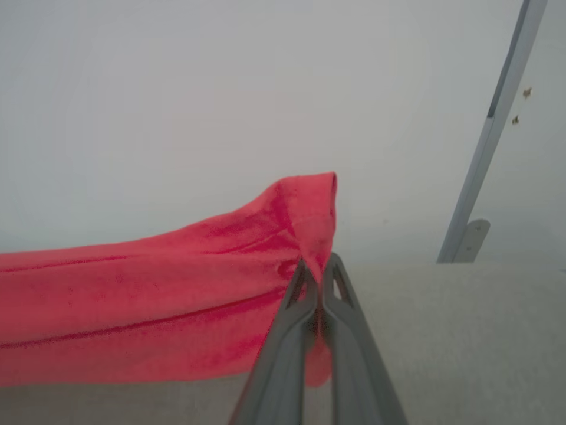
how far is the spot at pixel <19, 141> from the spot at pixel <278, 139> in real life 276 mm.
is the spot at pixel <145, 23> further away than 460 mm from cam No.
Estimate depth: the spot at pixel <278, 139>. 314 mm.
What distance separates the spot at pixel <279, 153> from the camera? 324 mm.
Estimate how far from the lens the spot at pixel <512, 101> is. 305 mm.
